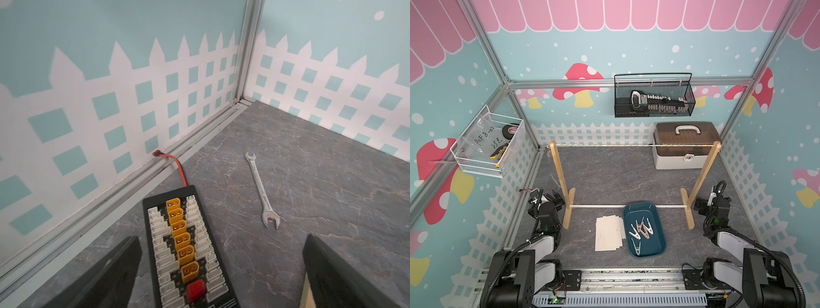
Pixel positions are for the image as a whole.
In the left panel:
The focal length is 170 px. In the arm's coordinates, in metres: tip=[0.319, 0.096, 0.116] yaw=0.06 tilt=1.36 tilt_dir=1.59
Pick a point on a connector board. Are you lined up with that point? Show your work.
Connector board: at (185, 251)
Where the gripper would land if it went straight down: (205, 292)
Offset right in the image ~ -0.022 m
Offset up in the image ~ 0.030 m
Image right, in the arm's axes = (cos(yaw), sin(yaw)) = (cos(0.06), sin(0.06)) = (0.998, 0.060)
Image up, in the arm's axes = (-sin(yaw), cos(yaw)) = (-0.060, 0.998)
Move = offset right * image right + offset up * image up = -0.022 * (0.998, 0.060) + 0.030 * (-0.060, 0.998) = (-0.024, 0.029) m
New position = tip + move = (0.319, 0.096) + (-0.024, 0.029) = (0.295, 0.125) m
Length of the move = sqrt((-0.024)**2 + 0.029**2) = 0.038 m
Lined up (within 0.02 m)? 0.038 >= 0.02, so no
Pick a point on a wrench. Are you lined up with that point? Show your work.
Wrench: at (262, 192)
Where the gripper would land if it went straight down: (205, 292)
Offset right in the image ~ 0.079 m
Offset up in the image ~ 0.118 m
Image right, in the arm's axes = (cos(yaw), sin(yaw)) = (cos(0.06), sin(0.06)) = (0.998, 0.060)
Image up, in the arm's axes = (-sin(yaw), cos(yaw)) = (-0.060, 0.998)
Move = offset right * image right + offset up * image up = 0.079 * (0.998, 0.060) + 0.118 * (-0.060, 0.998) = (0.072, 0.123) m
New position = tip + move = (0.319, 0.096) + (0.072, 0.123) = (0.391, 0.219) m
Length of the move = sqrt(0.072**2 + 0.123**2) = 0.143 m
Lined up (within 0.02 m)? 0.143 >= 0.02, so no
